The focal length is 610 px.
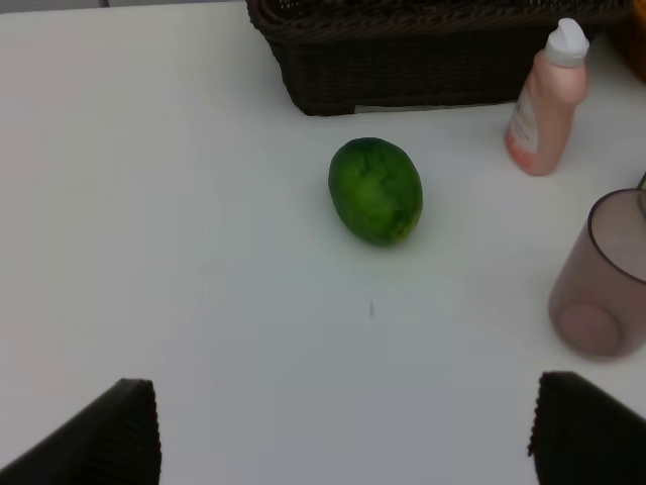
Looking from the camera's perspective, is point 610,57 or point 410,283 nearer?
point 410,283

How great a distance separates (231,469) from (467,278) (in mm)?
205

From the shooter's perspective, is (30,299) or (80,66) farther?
(80,66)

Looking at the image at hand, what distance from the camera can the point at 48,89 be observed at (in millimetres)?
555

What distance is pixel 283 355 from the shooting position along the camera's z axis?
0.400m

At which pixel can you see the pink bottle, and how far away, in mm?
(545, 112), 446 mm

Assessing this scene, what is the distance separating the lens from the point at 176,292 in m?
0.427

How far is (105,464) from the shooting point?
97 millimetres

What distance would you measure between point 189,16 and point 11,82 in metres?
0.182

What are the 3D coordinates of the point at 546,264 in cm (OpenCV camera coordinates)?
(15.7, 1.3, 44.4)

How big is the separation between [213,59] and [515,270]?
1.129 feet

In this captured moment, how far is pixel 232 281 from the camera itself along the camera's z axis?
434 mm

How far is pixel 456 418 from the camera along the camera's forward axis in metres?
0.375

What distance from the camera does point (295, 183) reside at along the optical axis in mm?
491

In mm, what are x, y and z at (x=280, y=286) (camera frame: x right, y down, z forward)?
(-34, 29, 432)

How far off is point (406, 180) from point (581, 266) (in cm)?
12.9

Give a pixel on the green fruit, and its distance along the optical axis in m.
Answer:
(375, 191), 0.420 m

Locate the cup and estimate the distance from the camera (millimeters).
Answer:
(606,284), 337 millimeters

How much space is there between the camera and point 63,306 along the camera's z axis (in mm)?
419

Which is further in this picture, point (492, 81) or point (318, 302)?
point (492, 81)

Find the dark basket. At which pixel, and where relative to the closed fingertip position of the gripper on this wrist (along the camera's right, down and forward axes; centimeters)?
(424, 71), offset (7.4, -17.1, 37.2)
